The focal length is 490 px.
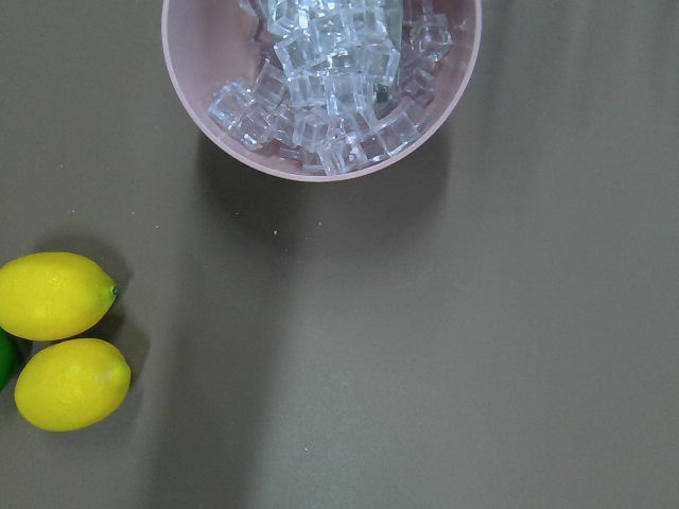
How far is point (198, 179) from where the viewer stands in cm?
40.0

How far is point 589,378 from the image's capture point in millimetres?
379

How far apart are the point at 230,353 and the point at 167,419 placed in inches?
2.95

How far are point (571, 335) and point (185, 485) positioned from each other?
329mm

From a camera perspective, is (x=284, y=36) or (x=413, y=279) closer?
(x=284, y=36)

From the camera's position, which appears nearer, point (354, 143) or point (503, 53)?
point (354, 143)

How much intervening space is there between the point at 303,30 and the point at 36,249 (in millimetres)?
285

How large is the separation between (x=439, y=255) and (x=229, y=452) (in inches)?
9.08

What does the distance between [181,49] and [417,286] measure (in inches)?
9.39

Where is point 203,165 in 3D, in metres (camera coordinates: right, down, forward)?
(-0.112, -0.071, 0.400)

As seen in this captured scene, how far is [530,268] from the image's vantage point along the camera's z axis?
383 mm

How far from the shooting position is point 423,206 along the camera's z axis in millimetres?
388

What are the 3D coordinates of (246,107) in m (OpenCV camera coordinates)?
(-0.064, -0.098, 0.332)

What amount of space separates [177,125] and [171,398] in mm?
222

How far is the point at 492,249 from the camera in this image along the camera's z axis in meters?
0.385

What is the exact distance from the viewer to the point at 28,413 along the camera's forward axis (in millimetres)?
350

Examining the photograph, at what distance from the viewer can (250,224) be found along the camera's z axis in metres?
0.397

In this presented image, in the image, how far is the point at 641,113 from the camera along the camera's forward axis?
37.9 centimetres

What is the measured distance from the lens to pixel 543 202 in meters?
0.383

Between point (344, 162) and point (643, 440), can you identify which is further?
point (643, 440)

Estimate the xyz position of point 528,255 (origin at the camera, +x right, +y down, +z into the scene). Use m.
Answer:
(0.147, 0.002, 0.383)
